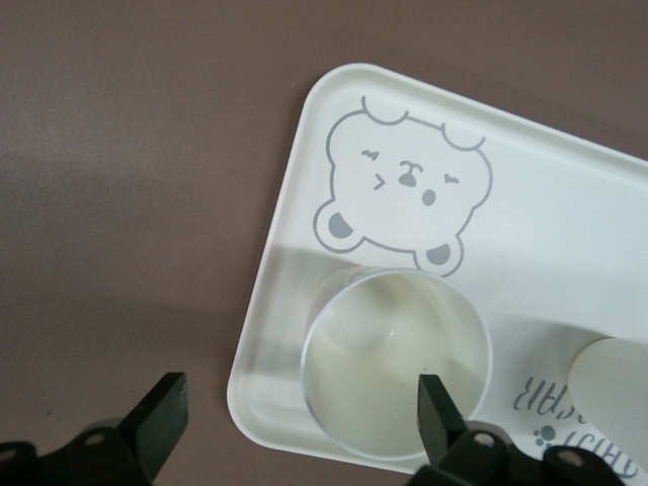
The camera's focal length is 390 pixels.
Hand placement for shoving the cup away from the gripper: right or left side of it, from the camera's view? Left.
Is a right pan the correct fix for the tray at (547, 203) being off-centre? Yes.
